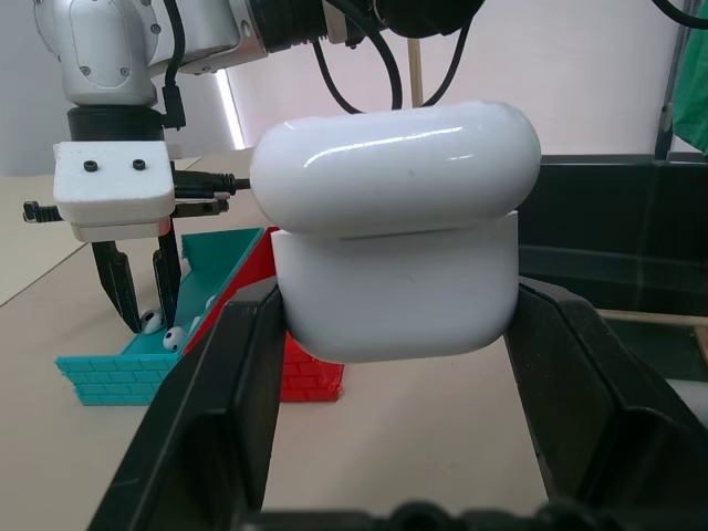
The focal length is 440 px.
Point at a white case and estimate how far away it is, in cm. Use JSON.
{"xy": [397, 231], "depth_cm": 7.6}
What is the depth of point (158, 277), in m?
0.268
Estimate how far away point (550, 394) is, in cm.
7.4
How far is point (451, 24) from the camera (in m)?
0.251
